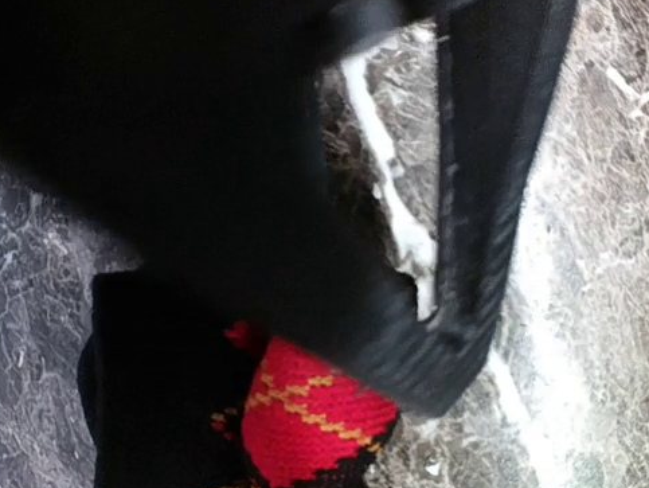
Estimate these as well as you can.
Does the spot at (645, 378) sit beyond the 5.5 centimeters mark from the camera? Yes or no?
yes

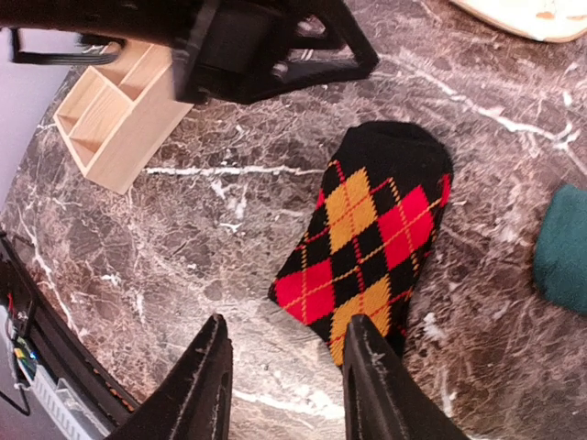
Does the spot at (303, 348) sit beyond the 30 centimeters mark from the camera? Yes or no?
no

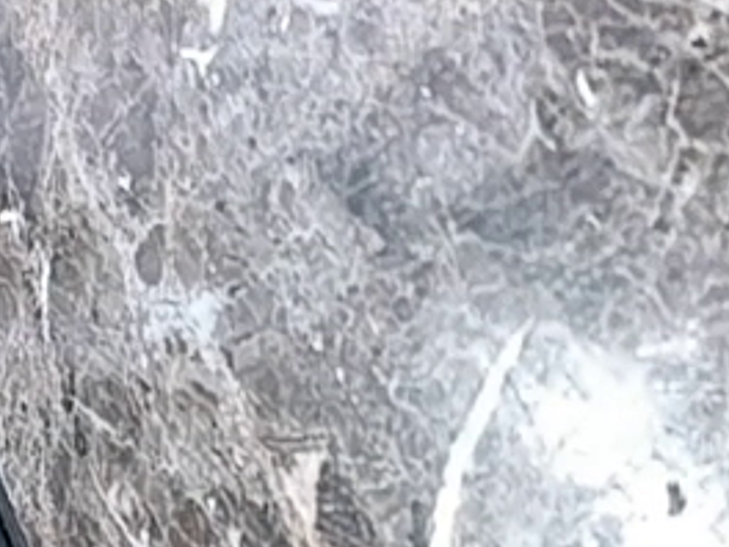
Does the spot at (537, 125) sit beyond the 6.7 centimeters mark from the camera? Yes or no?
yes

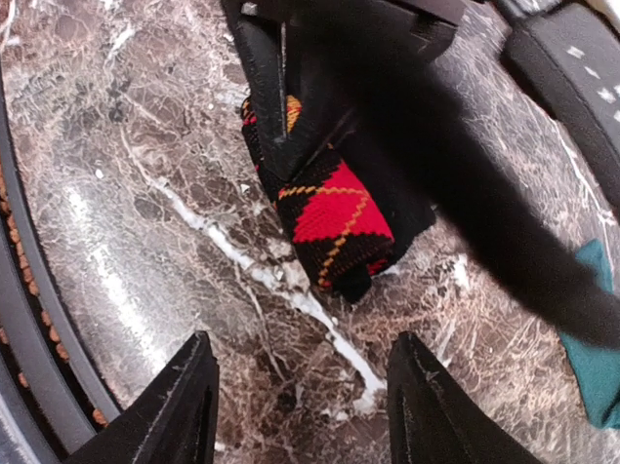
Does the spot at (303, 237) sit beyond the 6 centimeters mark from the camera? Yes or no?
yes

